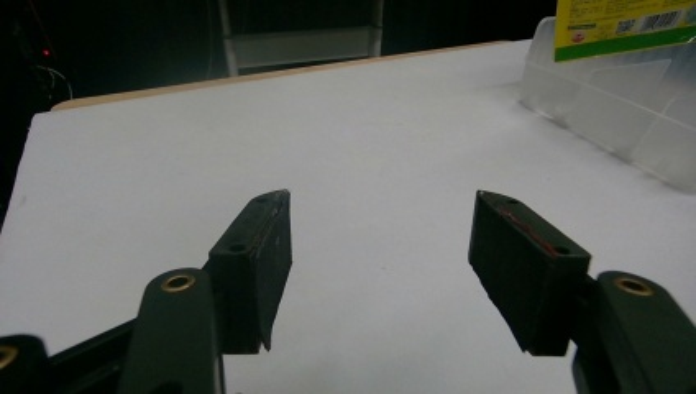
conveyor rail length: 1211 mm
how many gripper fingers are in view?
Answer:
two
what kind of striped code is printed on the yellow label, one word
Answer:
barcode
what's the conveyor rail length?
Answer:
1211 mm
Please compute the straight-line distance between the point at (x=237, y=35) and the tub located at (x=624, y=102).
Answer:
64 inches
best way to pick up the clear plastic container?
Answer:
grip the rim gently
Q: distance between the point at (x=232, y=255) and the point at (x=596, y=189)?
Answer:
13 inches
